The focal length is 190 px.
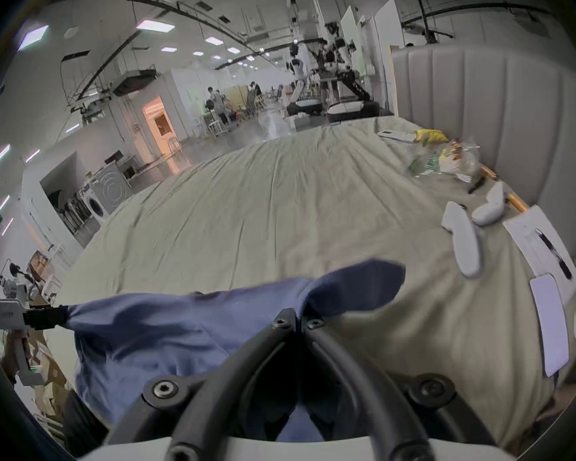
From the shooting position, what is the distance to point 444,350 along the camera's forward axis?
137mm

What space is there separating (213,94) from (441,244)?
6666 mm

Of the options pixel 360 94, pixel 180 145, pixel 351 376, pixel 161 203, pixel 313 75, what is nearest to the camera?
pixel 351 376

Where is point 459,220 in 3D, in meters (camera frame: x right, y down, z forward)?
(0.268, -0.015, 0.218)

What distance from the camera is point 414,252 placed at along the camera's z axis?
243mm

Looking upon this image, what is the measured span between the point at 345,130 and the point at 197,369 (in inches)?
34.60

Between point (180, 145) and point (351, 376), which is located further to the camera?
point (180, 145)

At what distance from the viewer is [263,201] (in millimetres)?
452

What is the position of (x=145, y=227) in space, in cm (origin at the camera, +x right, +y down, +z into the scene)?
(-51.6, -1.1, 56.7)

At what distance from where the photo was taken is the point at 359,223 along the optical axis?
31.7 centimetres

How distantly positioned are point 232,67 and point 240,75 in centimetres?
45.8

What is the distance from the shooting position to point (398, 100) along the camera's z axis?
26.44 inches

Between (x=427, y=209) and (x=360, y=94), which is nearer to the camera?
(x=427, y=209)

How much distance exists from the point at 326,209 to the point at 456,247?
24.7cm

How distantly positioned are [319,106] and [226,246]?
3.81m

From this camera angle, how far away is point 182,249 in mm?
402

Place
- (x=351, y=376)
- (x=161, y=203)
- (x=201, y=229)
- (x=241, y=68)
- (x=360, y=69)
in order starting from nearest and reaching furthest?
1. (x=351, y=376)
2. (x=201, y=229)
3. (x=161, y=203)
4. (x=360, y=69)
5. (x=241, y=68)

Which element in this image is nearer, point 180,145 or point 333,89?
point 333,89

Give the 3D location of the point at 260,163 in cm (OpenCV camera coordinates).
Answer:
(-9.9, -23.7, 65.1)

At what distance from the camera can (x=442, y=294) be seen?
18.5 cm

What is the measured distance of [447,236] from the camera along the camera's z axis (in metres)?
0.24

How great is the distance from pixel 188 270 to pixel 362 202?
37.3 cm

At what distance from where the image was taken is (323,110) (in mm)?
3317
